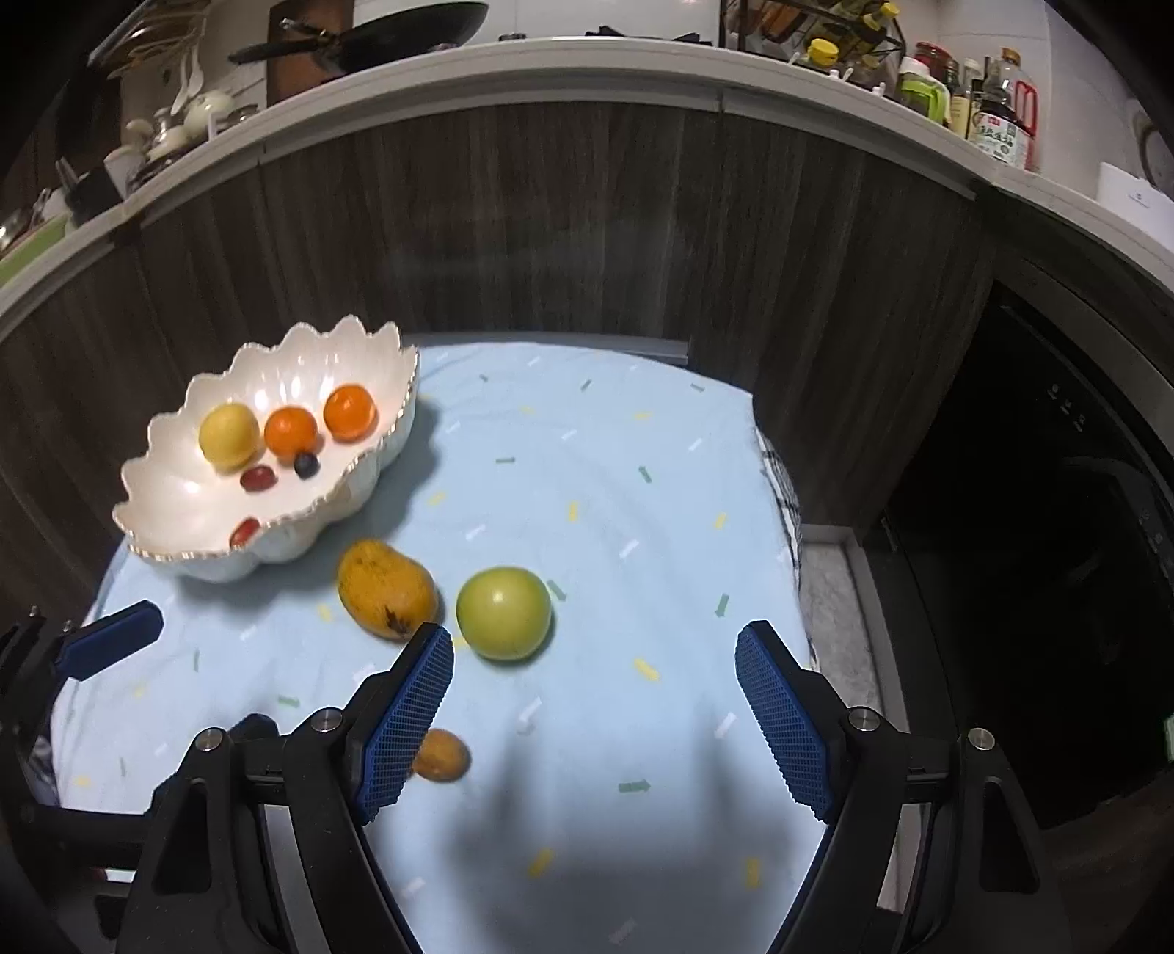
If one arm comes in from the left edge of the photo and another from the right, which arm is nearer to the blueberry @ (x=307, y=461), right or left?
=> left
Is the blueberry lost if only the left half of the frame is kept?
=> no
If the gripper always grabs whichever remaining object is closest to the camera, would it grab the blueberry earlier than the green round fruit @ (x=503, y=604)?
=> no
